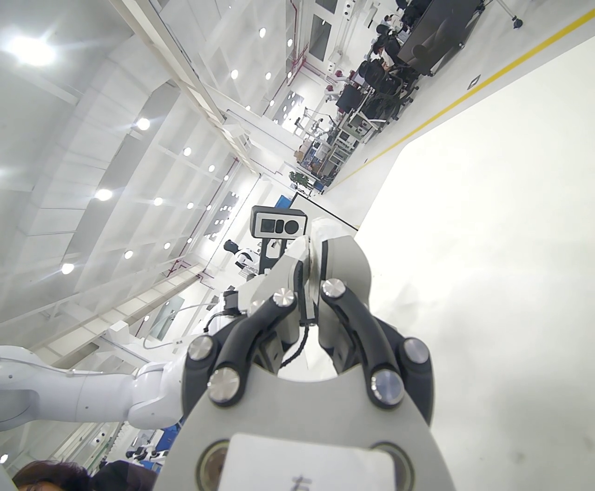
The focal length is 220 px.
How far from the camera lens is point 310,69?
6699 millimetres

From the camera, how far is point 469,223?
269mm

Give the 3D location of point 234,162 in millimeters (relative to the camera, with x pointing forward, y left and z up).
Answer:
(7031, 1918, 2357)

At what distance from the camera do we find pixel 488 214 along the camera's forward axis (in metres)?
0.25

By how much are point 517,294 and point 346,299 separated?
185 mm

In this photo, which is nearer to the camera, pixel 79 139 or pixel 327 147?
pixel 79 139

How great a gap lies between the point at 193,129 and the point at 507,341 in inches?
251.13

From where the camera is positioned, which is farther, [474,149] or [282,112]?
[282,112]

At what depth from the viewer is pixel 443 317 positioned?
0.24 metres

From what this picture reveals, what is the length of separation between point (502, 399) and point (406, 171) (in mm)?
505

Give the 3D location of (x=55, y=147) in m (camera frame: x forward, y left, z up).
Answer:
(2.823, 3.336, 1.258)

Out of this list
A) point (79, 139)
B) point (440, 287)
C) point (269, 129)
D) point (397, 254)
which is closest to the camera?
point (440, 287)

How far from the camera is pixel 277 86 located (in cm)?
677.4

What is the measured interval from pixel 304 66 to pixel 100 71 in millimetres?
5718

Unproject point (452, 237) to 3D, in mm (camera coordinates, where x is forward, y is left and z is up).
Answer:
(287, -208, 0)

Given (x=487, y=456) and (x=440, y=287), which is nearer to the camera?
(x=487, y=456)

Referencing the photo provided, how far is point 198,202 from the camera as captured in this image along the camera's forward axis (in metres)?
6.69

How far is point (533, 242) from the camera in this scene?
0.600 ft

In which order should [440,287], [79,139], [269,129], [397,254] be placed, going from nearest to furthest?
[440,287] → [397,254] → [79,139] → [269,129]

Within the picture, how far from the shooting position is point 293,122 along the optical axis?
6.65 meters

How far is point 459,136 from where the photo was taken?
0.39 metres

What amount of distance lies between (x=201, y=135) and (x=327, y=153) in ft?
11.32

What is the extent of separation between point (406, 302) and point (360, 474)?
29.8 centimetres
